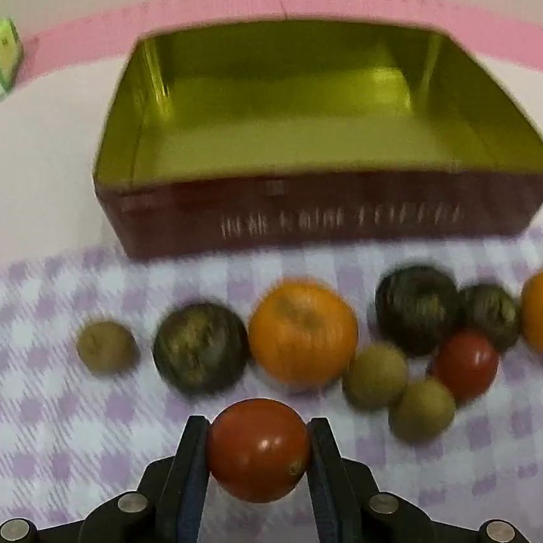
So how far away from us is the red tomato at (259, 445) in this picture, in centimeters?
9.8
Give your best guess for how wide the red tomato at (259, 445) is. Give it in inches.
1.1
